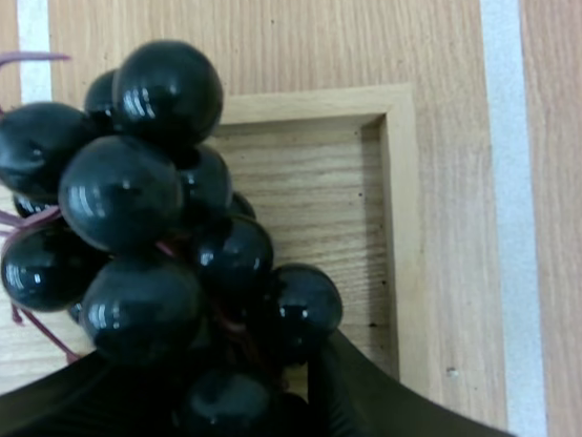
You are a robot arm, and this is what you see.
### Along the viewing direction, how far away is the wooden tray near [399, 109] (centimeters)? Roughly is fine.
11cm

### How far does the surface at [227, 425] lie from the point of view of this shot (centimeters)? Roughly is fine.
8cm

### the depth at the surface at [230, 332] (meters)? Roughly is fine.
0.10m

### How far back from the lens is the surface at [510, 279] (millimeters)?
130mm

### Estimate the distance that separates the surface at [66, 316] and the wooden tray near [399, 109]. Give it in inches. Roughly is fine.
5in

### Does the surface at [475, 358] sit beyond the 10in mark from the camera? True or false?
False

